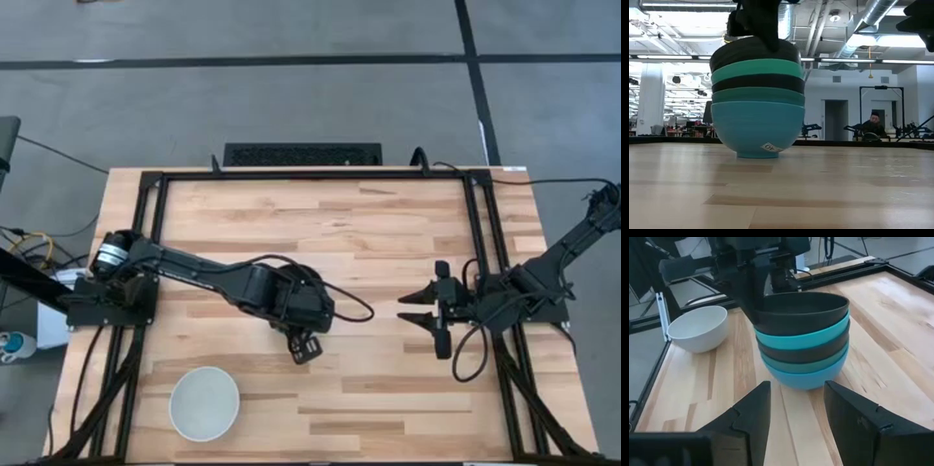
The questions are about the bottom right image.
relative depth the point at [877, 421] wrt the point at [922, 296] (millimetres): -486
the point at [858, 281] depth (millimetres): 692
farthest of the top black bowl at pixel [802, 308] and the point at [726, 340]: point at [726, 340]
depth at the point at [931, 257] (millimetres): 2897
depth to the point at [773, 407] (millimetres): 355
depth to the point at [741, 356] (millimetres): 482
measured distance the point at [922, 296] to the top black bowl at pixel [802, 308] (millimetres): 397
